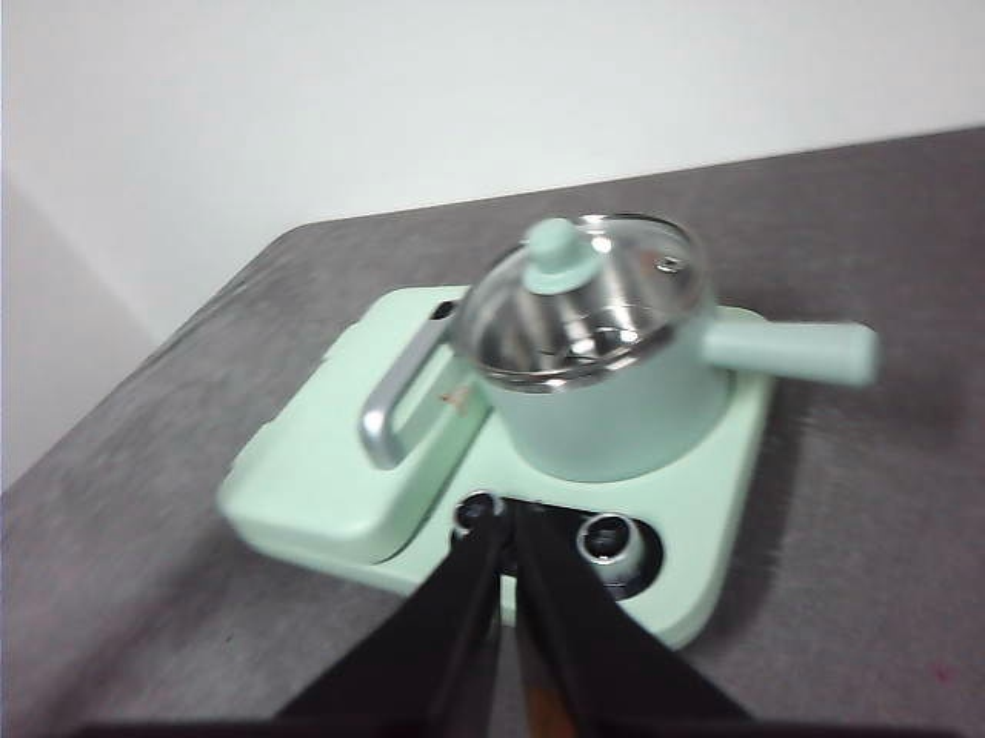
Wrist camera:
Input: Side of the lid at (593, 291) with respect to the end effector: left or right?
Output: right
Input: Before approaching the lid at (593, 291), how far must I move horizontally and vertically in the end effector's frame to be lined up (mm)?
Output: right: 51 mm, then down: 32 mm
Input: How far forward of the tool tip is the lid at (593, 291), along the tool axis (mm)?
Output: 284 mm
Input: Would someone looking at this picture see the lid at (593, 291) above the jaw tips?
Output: yes
